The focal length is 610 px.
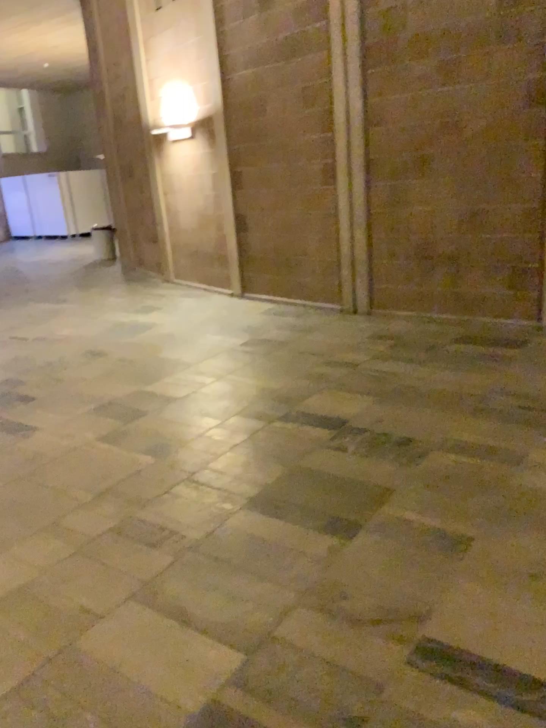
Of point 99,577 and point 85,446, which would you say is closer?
point 99,577

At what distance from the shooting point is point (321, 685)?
6.17 feet

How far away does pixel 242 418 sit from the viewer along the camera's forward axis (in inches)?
155

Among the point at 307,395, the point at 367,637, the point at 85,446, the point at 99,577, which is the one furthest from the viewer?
the point at 307,395

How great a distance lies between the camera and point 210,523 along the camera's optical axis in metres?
2.81

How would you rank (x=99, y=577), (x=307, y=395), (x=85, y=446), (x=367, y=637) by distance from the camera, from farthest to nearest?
(x=307, y=395) → (x=85, y=446) → (x=99, y=577) → (x=367, y=637)

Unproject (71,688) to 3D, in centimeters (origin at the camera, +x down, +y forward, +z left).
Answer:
(107, 195, 65)

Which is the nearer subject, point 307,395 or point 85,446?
point 85,446

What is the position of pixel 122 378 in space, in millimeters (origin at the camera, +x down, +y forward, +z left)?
(179, 4875, 1202)

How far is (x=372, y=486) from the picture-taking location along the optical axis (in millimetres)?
2986

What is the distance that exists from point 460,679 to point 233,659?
723 mm

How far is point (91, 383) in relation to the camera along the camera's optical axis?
481 centimetres

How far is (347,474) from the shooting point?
312 cm

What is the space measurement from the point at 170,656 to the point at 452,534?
4.06 feet

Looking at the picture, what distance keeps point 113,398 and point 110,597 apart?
227cm

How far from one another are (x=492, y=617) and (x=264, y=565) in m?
0.88

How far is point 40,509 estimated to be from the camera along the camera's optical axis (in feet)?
10.0

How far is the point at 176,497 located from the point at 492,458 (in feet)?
5.35

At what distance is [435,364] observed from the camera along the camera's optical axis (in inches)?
180

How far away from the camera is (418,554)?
2439 mm

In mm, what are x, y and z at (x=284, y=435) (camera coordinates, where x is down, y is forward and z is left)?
(474, 3631, -76)

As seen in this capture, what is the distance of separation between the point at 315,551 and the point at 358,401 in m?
1.64
